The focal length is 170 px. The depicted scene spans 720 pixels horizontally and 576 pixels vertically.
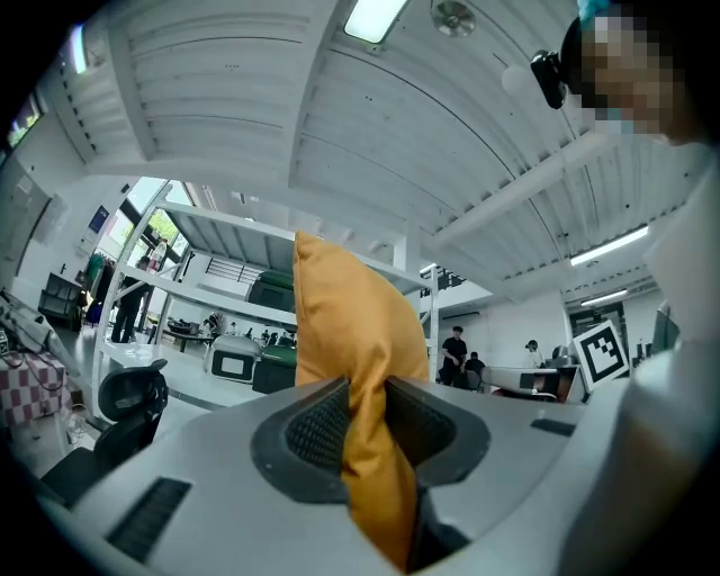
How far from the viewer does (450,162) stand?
116.7 cm

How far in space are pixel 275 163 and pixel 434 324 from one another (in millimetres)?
2040

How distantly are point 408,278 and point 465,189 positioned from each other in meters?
1.174

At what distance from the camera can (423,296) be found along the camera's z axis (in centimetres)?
454.2

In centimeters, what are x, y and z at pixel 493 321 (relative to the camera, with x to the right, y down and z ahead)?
(305.0, 75.9, 336.6)

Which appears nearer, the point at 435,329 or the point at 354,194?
the point at 435,329

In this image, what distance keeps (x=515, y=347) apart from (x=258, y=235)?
454.1 centimetres

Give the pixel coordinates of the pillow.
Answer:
[353, 336]

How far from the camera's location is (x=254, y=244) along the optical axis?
3.138 feet

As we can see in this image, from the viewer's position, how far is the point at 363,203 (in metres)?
1.766

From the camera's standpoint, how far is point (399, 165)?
4.292ft

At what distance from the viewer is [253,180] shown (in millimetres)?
1338

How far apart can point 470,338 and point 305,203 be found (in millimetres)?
4443

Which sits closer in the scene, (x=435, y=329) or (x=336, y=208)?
(x=435, y=329)

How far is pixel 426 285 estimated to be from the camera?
1.146m

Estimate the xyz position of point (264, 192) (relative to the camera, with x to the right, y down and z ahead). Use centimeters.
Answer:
(-98.0, -96.2, 142.7)

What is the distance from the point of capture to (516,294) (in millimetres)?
2697
